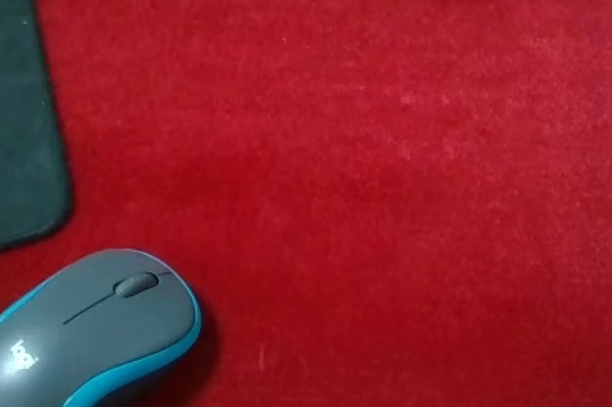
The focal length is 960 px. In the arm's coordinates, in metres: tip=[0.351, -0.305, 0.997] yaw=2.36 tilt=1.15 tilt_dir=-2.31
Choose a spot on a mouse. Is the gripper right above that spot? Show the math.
Mouse: at (95, 333)
Going straight down, the gripper lands: below the picture
Gap right in the picture: about -0.092 m
Gap up in the picture: about 0.118 m
Picture right, in the arm's axes = (cos(yaw), sin(yaw)) = (cos(2.36), sin(2.36)) = (-0.710, 0.704)
Picture up, in the arm's axes = (-sin(yaw), cos(yaw)) = (-0.704, -0.710)
Move = gap right * picture right + gap up * picture up = -0.092 * (-0.710, 0.704) + 0.118 * (-0.704, -0.710) = (-0.018, -0.149) m
Target = tip + move = (0.351, -0.305) + (-0.018, -0.149) = (0.333, -0.454) m
Distance to move = sqrt((-0.018)^2 + (-0.149)^2) = 0.150 m
Lined up (within 0.02 m)? 0.150 >= 0.02, so no
